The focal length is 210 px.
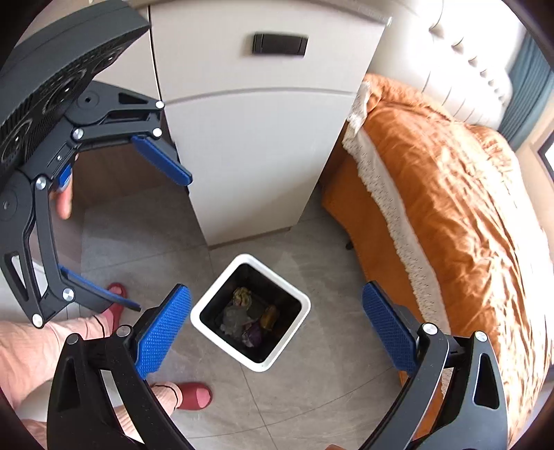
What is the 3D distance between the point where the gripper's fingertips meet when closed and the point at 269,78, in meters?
0.273

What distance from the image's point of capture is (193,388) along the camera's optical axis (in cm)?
50.3

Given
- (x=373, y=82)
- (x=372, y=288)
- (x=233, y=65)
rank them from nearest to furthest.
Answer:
(x=372, y=288), (x=233, y=65), (x=373, y=82)

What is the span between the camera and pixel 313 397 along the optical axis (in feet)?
1.844

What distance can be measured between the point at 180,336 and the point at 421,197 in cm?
82.1

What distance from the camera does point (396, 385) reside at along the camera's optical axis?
586 millimetres

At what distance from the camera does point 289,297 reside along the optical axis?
0.485 meters

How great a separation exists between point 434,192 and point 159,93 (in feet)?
1.825

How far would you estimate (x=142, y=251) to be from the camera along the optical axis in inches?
28.11

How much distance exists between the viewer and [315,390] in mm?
576

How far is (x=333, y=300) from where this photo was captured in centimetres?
74.6

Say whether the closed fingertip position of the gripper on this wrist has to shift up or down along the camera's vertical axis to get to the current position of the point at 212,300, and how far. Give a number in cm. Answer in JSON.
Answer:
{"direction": "down", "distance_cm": 13.6}

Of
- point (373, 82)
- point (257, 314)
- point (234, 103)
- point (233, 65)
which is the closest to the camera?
point (233, 65)

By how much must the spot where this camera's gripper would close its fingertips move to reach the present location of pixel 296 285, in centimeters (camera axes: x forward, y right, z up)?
(62.7, 7.4, -17.5)

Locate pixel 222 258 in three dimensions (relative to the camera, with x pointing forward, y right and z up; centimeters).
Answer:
(75.9, -19.8, -11.5)

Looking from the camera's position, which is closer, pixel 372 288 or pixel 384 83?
pixel 372 288

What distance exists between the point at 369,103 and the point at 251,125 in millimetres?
372

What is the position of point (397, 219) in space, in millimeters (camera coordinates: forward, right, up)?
(462, 298, 19)

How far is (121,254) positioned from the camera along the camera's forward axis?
2.263 ft

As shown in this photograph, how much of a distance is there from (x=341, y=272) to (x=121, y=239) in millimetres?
923

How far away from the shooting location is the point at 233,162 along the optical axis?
38.3cm

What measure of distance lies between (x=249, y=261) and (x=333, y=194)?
394 mm

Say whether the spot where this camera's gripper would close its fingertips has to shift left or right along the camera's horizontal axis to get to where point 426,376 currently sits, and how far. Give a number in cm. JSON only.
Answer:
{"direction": "right", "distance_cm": 4.6}

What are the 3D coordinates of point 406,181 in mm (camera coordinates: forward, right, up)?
(423, 305, 107)

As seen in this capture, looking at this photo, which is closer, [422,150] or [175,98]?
[175,98]

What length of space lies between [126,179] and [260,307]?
0.755m

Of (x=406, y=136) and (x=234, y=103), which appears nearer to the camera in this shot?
(x=234, y=103)
